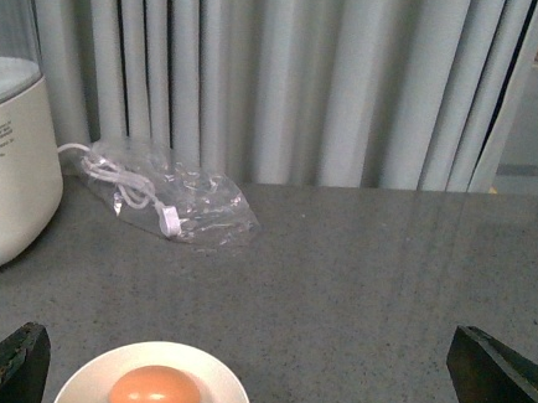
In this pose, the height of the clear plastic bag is 5.6 cm.
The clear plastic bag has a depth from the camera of 54.2 cm.
